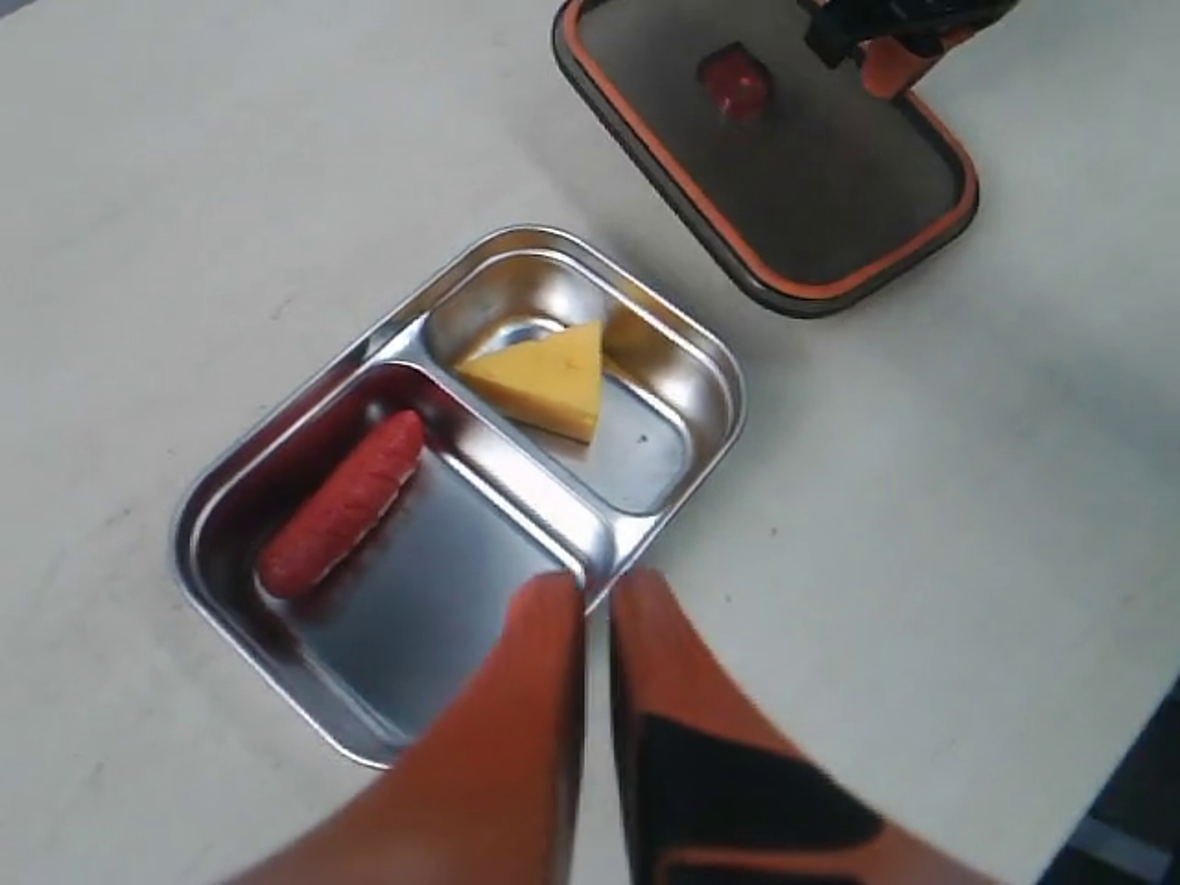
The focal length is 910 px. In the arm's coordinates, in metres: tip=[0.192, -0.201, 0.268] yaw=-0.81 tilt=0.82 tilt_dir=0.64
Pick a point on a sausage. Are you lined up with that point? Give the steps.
Sausage: at (345, 507)
Spot straight below the gripper: (502, 778)
Offset right in the picture ~ -0.072 m
Offset up in the picture ~ 0.103 m
Picture right, in the arm's axes = (cos(yaw), sin(yaw)) = (cos(-0.81), sin(-0.81)) = (0.689, -0.724)
Picture up, in the arm's axes = (-sin(yaw), cos(yaw)) = (0.724, 0.689)
Move = offset right * picture right + offset up * picture up = -0.072 * (0.689, -0.724) + 0.103 * (0.724, 0.689) = (0.025, 0.123) m
New position = tip + move = (0.192, -0.201) + (0.025, 0.123) = (0.217, -0.078) m
Length of the move = sqrt(0.025**2 + 0.123**2) = 0.126 m
Lined up (within 0.02 m)? 0.126 >= 0.02, so no
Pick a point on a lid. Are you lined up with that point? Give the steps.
Lid: at (817, 185)
Spot straight below the gripper: (502, 778)
Offset right in the picture ~ 0.163 m
Offset up in the picture ~ 0.309 m
Picture right, in the arm's axes = (cos(yaw), sin(yaw)) = (cos(-0.81), sin(-0.81)) = (0.689, -0.724)
Picture up, in the arm's axes = (-sin(yaw), cos(yaw)) = (0.724, 0.689)
Move = offset right * picture right + offset up * picture up = 0.163 * (0.689, -0.724) + 0.309 * (0.724, 0.689) = (0.336, 0.095) m
New position = tip + move = (0.192, -0.201) + (0.336, 0.095) = (0.528, -0.106) m
Length of the move = sqrt(0.336**2 + 0.095**2) = 0.349 m
Lined up (within 0.02 m)? 0.349 >= 0.02, so no
